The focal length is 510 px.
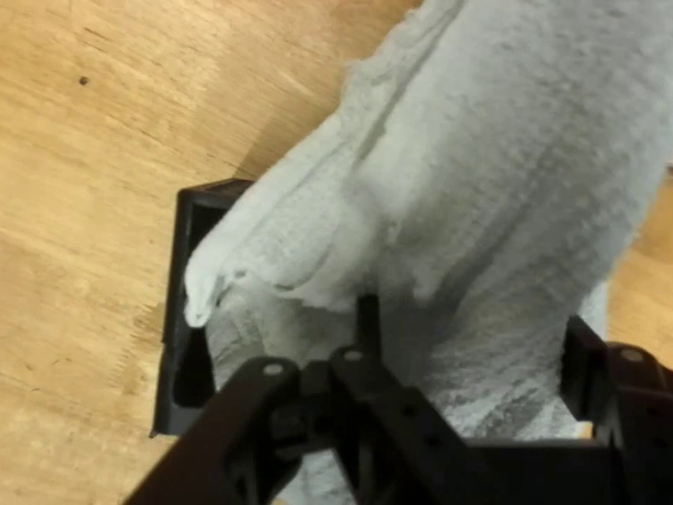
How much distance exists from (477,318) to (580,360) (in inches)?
1.15

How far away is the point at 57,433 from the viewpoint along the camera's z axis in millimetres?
302

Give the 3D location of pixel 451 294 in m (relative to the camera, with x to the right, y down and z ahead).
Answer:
(0.034, 0.012, 0.151)

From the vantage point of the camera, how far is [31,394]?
0.974 ft

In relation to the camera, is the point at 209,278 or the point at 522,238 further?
the point at 209,278

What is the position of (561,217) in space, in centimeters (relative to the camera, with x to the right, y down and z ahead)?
(6.2, -1.0, 13.7)

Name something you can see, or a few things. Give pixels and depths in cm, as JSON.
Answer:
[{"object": "cloth", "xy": [492, 153], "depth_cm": 14.3}]

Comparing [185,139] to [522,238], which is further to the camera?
[185,139]

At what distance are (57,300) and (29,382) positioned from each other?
5.0cm

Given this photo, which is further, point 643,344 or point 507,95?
point 643,344

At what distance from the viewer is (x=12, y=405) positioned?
11.69 inches

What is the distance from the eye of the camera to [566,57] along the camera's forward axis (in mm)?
135

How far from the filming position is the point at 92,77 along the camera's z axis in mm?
269

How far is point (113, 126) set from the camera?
274 mm

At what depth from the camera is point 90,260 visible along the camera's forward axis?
0.286 meters

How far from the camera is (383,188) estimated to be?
15.8cm

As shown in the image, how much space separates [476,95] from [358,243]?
5.6cm
